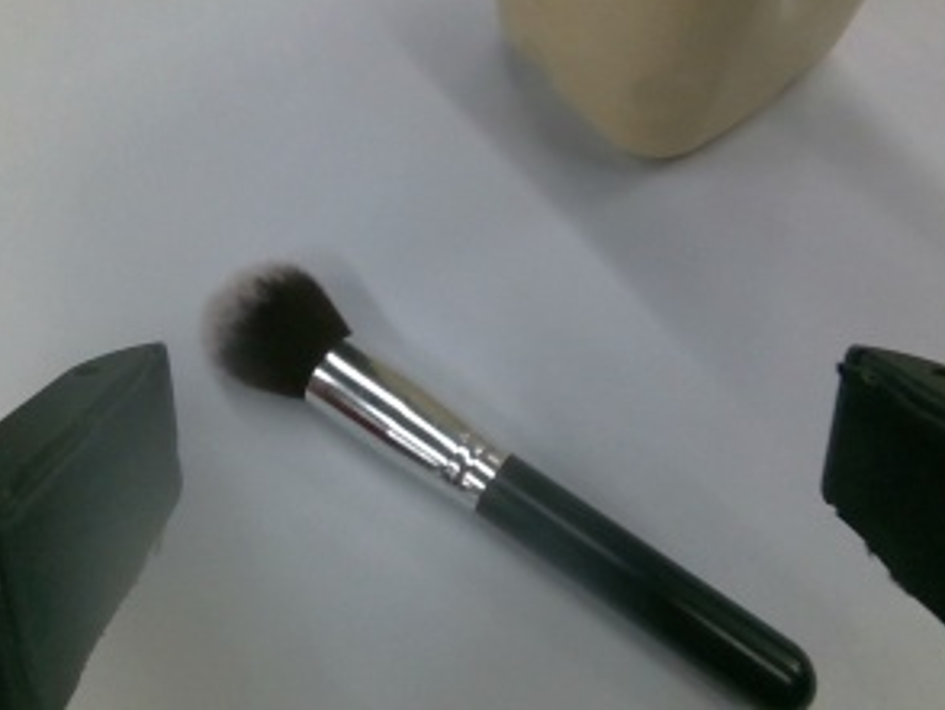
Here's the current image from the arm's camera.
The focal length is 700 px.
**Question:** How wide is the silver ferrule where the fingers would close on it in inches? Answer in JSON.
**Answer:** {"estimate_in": 0.7}

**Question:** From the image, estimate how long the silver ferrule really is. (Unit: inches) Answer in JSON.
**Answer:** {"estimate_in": 2.0}

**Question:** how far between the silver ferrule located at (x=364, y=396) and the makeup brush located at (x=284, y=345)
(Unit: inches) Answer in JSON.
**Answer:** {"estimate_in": 1.0}

